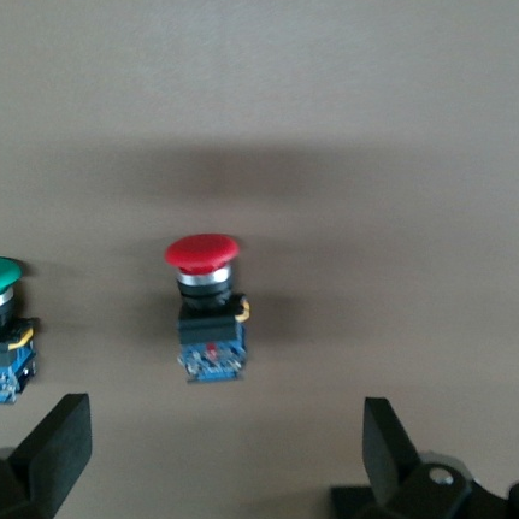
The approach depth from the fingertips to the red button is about 0.082m.
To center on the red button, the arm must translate left.
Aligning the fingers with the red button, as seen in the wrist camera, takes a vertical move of 0.043m up.
